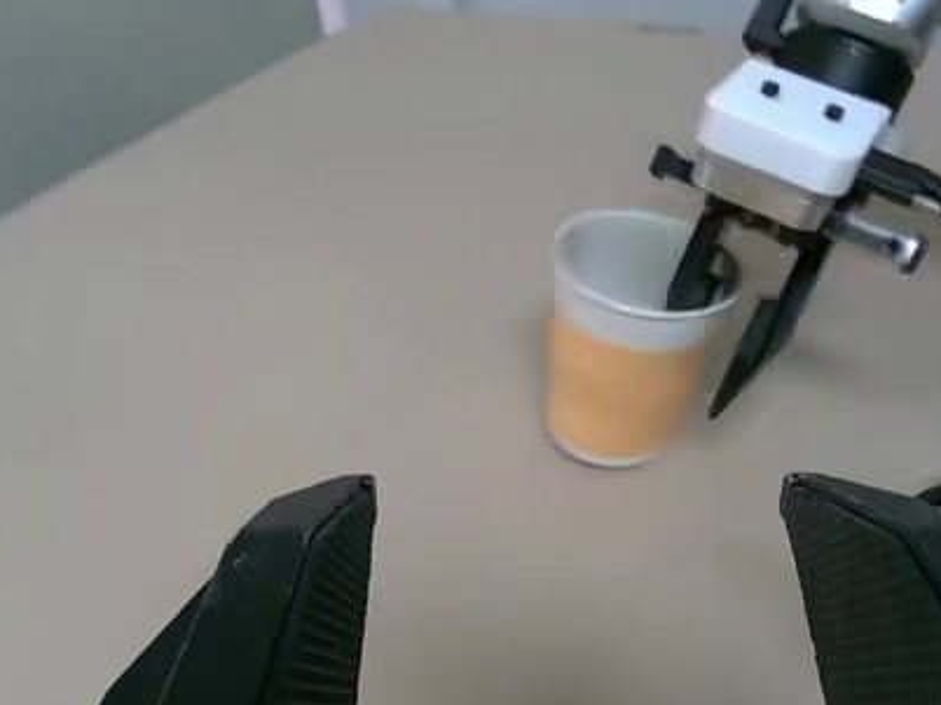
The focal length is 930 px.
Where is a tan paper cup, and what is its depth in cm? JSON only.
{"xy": [623, 359], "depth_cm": 34.4}
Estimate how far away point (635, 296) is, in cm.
37.6
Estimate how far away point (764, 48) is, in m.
0.317
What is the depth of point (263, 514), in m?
0.085
